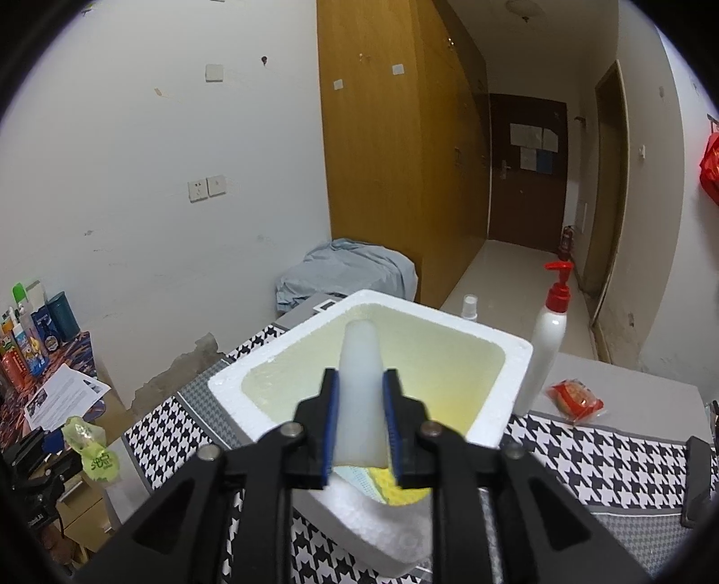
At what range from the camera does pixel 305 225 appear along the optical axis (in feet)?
4.789

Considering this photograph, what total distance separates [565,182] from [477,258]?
5.516 ft

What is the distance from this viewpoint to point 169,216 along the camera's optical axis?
81.8 cm

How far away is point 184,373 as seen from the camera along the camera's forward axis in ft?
3.298

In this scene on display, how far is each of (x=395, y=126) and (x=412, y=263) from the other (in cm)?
72.0

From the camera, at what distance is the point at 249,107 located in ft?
3.051

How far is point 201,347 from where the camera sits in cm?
107.5

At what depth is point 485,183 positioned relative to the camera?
282.6 centimetres

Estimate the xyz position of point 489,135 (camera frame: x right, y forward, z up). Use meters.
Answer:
(1.638, 2.725, 2.164)

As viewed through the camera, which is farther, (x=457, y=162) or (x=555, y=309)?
(x=457, y=162)

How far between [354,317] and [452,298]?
1999mm

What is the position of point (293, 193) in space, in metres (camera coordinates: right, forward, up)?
(-0.346, 1.321, 0.582)

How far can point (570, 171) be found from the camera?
93.37 inches

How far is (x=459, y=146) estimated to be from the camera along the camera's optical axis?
65.74 inches

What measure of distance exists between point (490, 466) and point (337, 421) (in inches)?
2.39

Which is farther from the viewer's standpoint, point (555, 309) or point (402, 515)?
point (555, 309)

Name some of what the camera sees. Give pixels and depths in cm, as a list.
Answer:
- open foam box (494, 418): 13.0 cm
- red-pump bottle (550, 328): 24.0 cm

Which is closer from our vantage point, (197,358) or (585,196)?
(197,358)
